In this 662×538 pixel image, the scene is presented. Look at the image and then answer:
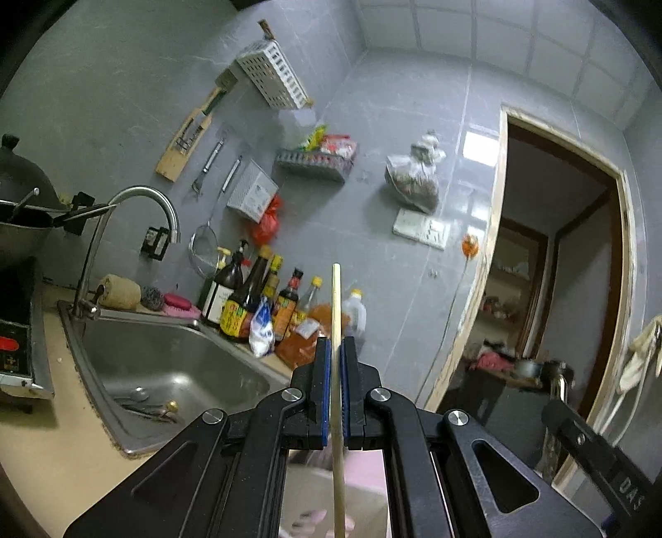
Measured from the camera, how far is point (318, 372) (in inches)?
3.61

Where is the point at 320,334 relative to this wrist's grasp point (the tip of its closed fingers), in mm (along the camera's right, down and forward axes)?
(-31, 104, 501)

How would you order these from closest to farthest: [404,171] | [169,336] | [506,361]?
[169,336]
[404,171]
[506,361]

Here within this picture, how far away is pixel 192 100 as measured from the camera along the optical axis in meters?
0.442

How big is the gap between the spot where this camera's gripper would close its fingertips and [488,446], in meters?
0.093

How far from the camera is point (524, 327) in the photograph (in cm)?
155.8

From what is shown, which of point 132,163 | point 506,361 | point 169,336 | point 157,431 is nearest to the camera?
point 157,431

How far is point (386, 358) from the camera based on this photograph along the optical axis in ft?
2.306

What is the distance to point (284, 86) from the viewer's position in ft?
1.829

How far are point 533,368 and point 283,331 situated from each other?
135.5 centimetres

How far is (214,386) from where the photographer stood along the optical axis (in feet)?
1.733

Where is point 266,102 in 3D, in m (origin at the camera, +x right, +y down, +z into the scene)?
(-0.214, -0.575, 0.660)

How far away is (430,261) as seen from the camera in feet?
2.355

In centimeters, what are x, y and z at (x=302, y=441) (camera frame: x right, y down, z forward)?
(-0.9, 5.0, 6.6)

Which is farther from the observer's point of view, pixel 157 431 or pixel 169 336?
pixel 169 336

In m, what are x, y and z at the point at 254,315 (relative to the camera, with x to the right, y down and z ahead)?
(-0.194, 0.089, 0.608)

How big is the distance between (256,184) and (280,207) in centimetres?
20.9

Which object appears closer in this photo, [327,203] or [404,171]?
[404,171]

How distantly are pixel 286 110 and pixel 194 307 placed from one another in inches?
29.18

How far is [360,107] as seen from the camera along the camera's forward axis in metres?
0.906

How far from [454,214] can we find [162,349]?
90.4 cm

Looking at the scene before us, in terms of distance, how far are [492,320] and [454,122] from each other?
1.587m

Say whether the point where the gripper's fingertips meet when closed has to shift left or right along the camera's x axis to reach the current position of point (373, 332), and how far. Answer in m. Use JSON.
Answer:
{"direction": "right", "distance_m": 0.121}

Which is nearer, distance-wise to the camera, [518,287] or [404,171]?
[404,171]

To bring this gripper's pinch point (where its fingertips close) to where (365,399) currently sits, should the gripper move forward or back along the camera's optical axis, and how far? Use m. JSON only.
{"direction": "back", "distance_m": 0.050}

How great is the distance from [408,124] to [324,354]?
100.6cm

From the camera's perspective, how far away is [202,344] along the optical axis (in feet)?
1.833
